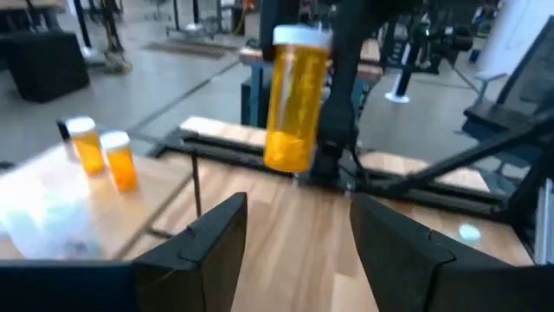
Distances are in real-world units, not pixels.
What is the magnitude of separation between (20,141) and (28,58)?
0.81m

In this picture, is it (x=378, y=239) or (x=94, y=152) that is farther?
(x=94, y=152)

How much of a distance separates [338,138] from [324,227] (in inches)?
6.68

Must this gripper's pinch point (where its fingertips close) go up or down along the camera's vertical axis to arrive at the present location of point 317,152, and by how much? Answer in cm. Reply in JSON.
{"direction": "up", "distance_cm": 3.2}

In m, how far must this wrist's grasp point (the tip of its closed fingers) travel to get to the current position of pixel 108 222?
0.25

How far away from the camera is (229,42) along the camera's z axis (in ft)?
16.82

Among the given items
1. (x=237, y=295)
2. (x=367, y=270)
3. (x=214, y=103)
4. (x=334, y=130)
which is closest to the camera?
(x=367, y=270)

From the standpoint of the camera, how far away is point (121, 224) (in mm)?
274

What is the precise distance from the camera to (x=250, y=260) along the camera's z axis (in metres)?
0.42

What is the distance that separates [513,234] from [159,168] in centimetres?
61.1

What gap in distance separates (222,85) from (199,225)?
3.47 m

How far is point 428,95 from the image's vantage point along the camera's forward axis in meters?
3.62

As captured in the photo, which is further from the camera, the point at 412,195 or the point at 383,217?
the point at 412,195

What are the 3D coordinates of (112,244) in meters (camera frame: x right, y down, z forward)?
(-0.152, 0.079, 0.254)

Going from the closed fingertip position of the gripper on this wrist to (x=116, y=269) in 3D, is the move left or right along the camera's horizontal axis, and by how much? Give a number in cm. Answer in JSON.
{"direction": "left", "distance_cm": 3.0}

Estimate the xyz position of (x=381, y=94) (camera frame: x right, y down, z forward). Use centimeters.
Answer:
(129.3, -81.0, 352.6)

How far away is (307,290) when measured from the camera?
38.7 cm

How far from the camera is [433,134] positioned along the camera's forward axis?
8.771 ft

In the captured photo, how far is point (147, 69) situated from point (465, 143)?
3.75 m

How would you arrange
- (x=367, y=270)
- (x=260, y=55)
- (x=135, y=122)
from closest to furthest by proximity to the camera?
(x=367, y=270) < (x=260, y=55) < (x=135, y=122)

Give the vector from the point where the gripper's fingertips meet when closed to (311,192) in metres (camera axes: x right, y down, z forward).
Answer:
(0.055, 0.050, 0.456)

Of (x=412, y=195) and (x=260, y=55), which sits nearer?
(x=412, y=195)

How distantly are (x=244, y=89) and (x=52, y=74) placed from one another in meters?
1.97

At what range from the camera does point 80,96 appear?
281.7 centimetres

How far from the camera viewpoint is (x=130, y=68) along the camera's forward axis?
142.37 inches

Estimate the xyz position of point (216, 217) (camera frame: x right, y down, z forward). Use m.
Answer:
(-0.018, 0.017, 0.081)

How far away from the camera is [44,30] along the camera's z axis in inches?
100.38
